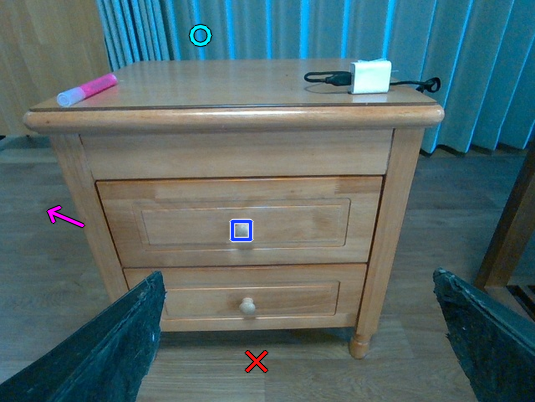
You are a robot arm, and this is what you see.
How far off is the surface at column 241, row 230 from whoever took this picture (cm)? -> 45.1cm
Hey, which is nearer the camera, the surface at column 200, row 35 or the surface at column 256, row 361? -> the surface at column 256, row 361
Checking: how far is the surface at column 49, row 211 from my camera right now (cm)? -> 117.6cm
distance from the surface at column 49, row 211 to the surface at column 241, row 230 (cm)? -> 103.8cm
